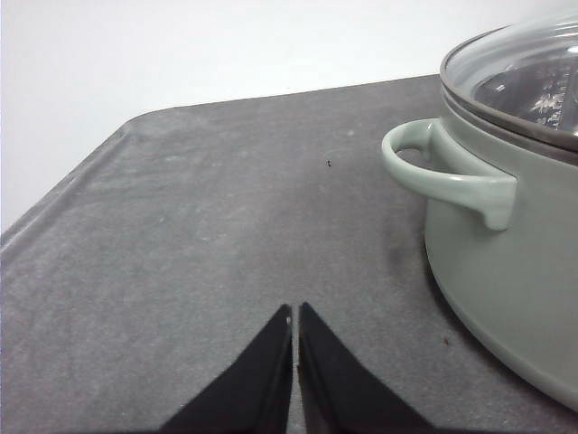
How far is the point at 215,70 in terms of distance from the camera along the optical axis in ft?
2.34

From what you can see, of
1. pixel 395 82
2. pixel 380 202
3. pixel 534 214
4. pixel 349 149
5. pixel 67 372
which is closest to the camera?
pixel 534 214

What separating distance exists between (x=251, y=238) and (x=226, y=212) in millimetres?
59

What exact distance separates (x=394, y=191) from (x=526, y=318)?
0.24 meters

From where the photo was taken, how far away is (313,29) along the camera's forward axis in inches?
26.34

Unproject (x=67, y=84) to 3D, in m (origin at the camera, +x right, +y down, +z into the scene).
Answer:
(-0.415, -0.234, 0.733)

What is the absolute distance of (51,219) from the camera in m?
0.46

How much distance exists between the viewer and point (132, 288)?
34.0 centimetres

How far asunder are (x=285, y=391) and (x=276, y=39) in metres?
0.67

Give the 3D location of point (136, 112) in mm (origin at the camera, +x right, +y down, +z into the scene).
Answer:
(-301, -191, 758)

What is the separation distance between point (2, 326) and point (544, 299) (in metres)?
0.37

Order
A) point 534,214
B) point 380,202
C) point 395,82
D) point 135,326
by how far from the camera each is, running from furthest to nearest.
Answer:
1. point 395,82
2. point 380,202
3. point 135,326
4. point 534,214

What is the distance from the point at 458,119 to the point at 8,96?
2.723ft

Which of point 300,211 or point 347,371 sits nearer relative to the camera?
point 347,371

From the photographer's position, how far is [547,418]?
0.677 feet

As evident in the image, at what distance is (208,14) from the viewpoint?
664 mm

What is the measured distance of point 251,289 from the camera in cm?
31.9

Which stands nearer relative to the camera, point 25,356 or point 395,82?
point 25,356

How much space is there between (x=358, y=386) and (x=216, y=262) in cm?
28.5

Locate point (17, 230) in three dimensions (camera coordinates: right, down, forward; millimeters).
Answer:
(-306, 15, 446)

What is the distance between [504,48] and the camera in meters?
0.27

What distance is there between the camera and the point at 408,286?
29.8 centimetres

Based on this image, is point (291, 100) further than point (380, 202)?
Yes
